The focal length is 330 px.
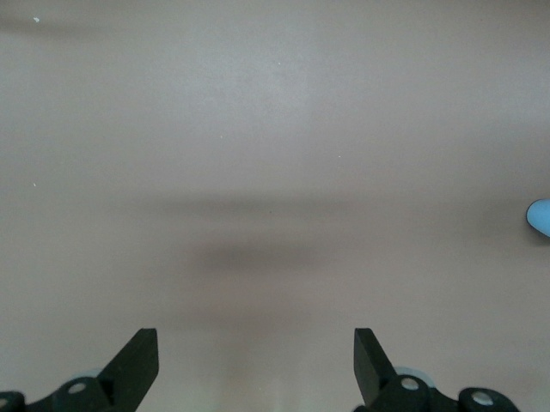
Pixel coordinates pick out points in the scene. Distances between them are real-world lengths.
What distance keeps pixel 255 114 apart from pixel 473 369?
666 mm

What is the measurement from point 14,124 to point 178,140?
0.811 ft

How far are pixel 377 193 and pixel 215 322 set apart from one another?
0.373 meters

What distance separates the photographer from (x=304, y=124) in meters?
0.533

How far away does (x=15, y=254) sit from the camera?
556mm

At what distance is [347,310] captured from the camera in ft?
2.049

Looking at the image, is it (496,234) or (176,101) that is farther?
(496,234)

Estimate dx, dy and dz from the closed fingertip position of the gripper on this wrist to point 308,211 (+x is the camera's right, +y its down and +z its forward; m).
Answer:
(0.062, -0.059, 0.406)

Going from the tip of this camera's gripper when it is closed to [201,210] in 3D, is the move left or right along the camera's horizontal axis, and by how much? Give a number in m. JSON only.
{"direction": "left", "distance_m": 0.117}

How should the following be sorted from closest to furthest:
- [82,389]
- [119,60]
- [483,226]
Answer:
[82,389] < [119,60] < [483,226]

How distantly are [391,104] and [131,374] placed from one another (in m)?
0.527

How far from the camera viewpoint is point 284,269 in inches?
23.42

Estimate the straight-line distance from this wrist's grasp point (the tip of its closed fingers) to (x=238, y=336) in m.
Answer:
0.497

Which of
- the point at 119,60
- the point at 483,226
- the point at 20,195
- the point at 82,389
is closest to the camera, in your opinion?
the point at 82,389

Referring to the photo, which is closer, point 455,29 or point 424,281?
point 455,29

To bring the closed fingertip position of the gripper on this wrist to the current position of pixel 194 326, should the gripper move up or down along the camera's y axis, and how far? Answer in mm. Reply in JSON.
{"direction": "down", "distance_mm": 154}

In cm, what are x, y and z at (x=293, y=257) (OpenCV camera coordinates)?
(2.8, 8.4, 59.0)

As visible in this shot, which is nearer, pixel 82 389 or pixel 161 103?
pixel 82 389

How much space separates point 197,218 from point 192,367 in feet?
0.983

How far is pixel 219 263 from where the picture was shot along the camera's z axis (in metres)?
0.584

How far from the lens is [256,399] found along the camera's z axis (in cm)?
66.3

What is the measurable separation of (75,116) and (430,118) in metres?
0.564

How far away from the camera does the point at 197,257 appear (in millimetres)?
579

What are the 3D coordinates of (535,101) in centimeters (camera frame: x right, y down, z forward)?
(42.8, -17.9, 54.7)

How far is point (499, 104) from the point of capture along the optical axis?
0.545 m

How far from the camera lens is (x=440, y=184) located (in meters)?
0.573

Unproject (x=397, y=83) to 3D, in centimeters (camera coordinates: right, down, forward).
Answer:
(19.0, -20.0, 52.6)
